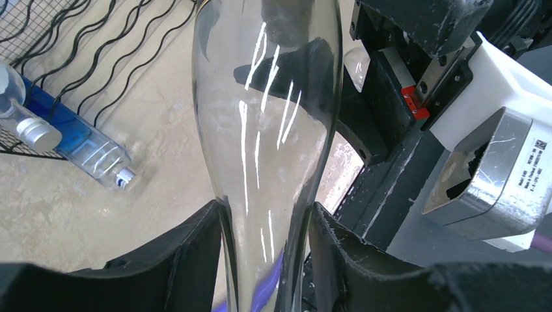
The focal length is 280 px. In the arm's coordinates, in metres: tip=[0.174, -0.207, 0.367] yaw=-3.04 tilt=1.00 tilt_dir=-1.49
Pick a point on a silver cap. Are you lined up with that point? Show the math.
Silver cap: pixel (39, 134)
Spot straight below the gripper: (265, 203)
Error right in the image ≈ -0.266 m
Error up in the image ≈ 0.077 m
Image right, in the arm's axes = (cos(yaw), sin(yaw)) = (cos(-3.04), sin(-3.04)) = (-0.995, -0.101)
Image up, in the arm's axes = (-sin(yaw), cos(yaw)) = (0.101, -0.995)
Move = error right × image right + error up × image up = -0.266 × (-0.995, -0.101) + 0.077 × (0.101, -0.995) = (0.272, -0.050) m
Target = tip + move = (0.174, -0.207) + (0.272, -0.050) = (0.446, -0.257) m
Length of the move = √(0.272² + (-0.050)²) = 0.277 m
Lined up (within 0.02 m)? 0.277 ≥ 0.02, so no
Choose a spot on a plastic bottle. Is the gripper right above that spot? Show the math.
Plastic bottle: pixel (86, 147)
Spot straight below the gripper: (265, 203)
Error right in the image ≈ -0.269 m
Error up in the image ≈ 0.081 m
Image right, in the arm's axes = (cos(yaw), sin(yaw)) = (cos(-3.04), sin(-3.04)) = (-0.995, -0.101)
Image up, in the arm's axes = (-sin(yaw), cos(yaw)) = (0.101, -0.995)
Move = error right × image right + error up × image up = -0.269 × (-0.995, -0.101) + 0.081 × (0.101, -0.995) = (0.276, -0.053) m
Target = tip + move = (0.174, -0.207) + (0.276, -0.053) = (0.450, -0.260) m
Length of the move = √(0.276² + (-0.053)²) = 0.281 m
Lined up (within 0.02 m)? 0.281 ≥ 0.02, so no
